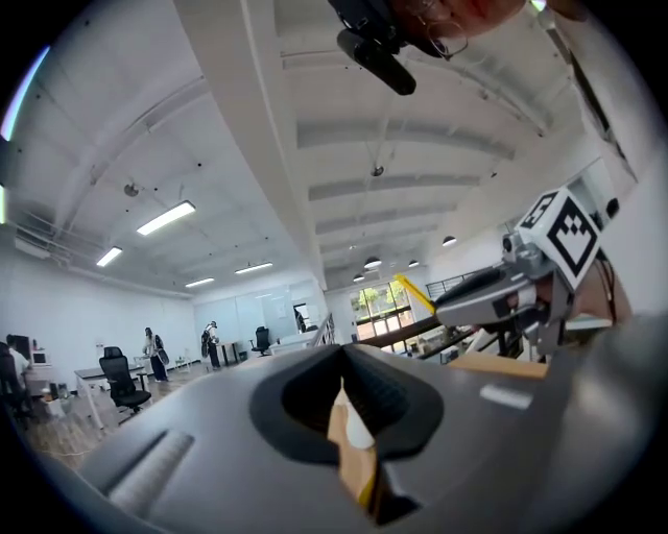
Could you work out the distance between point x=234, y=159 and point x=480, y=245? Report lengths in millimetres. ~7103 millimetres
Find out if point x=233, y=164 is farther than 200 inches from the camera no
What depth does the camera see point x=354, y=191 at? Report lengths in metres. ~3.384 metres
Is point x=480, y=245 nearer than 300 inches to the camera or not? yes
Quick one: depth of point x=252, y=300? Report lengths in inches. ~196.0 inches
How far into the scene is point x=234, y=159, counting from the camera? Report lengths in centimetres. ~188.9 centimetres
